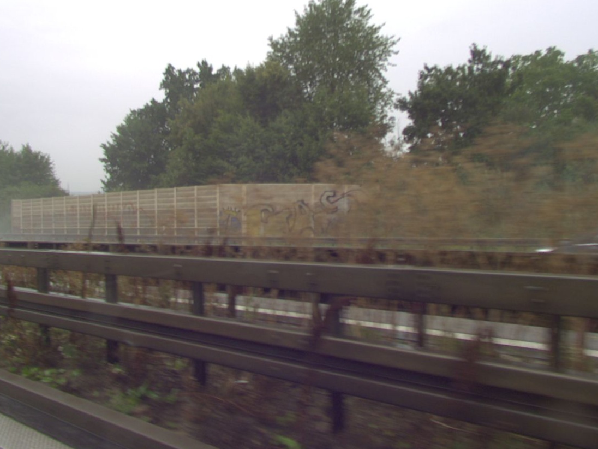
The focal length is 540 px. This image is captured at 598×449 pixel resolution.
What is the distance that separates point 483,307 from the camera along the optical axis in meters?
2.91

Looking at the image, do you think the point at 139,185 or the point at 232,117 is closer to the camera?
the point at 232,117

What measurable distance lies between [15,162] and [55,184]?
604 centimetres

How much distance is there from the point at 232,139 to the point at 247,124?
5.12ft

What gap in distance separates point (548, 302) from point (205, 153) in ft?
118

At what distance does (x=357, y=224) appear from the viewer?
2998cm

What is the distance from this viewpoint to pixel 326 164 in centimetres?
3342

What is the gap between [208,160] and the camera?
36.8 m

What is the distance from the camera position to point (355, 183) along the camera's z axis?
32879 mm

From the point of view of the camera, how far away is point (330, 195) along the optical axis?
106 ft

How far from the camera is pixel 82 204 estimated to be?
137ft

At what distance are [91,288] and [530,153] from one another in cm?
2650

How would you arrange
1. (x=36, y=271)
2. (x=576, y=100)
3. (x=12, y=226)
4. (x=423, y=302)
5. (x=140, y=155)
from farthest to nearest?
(x=140, y=155)
(x=12, y=226)
(x=576, y=100)
(x=36, y=271)
(x=423, y=302)

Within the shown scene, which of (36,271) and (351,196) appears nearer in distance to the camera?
(36,271)

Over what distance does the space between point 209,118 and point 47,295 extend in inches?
1365

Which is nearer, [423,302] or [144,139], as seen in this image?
[423,302]

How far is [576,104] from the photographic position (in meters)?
39.8

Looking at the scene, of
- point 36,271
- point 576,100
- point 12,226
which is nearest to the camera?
point 36,271

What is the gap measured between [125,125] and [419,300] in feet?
212

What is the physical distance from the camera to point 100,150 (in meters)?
58.1

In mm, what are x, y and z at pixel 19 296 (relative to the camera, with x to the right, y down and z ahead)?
(-4796, 1194, 8998)

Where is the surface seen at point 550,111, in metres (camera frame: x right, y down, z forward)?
(18.01, -7.94, 40.65)

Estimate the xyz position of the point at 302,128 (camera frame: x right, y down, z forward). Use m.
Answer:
(0.15, -6.02, 35.03)
